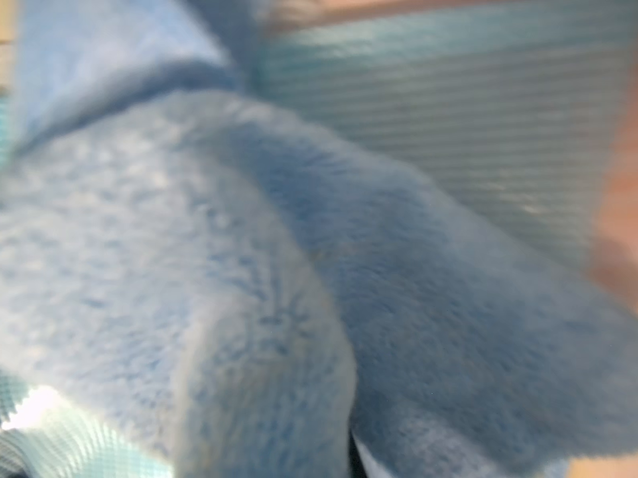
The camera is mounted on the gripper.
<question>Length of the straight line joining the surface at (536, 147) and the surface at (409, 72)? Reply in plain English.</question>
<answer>The distance is about 0.037 metres.</answer>
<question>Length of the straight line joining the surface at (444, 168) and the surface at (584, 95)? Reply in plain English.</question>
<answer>The distance is about 0.033 metres.</answer>
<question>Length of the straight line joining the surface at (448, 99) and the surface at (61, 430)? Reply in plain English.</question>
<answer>The distance is about 0.186 metres.</answer>
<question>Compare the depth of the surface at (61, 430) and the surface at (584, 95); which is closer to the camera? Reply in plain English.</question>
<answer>The surface at (584, 95) is closest.</answer>
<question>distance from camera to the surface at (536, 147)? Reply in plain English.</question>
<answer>About 0.071 metres from the camera.</answer>
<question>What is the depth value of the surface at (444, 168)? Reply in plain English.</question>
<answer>Around 0.074 metres.</answer>
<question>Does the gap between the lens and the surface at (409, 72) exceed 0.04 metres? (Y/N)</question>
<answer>Y</answer>
